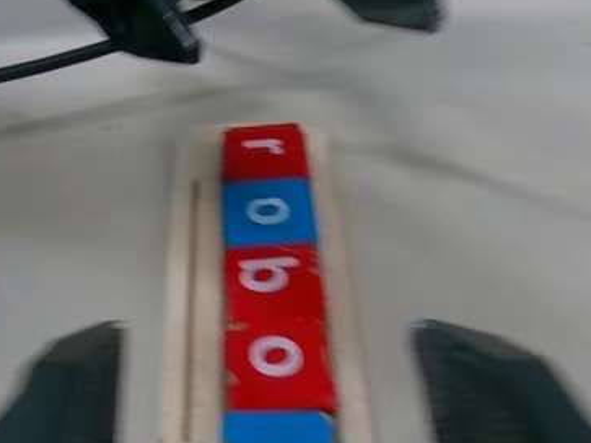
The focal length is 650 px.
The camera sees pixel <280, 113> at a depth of 28.3 cm.
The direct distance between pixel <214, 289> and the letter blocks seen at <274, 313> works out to 2.5 cm.
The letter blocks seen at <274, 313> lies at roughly 20.1 cm from the camera.
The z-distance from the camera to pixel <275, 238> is 22.0 cm.
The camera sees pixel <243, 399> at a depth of 18.1 cm.
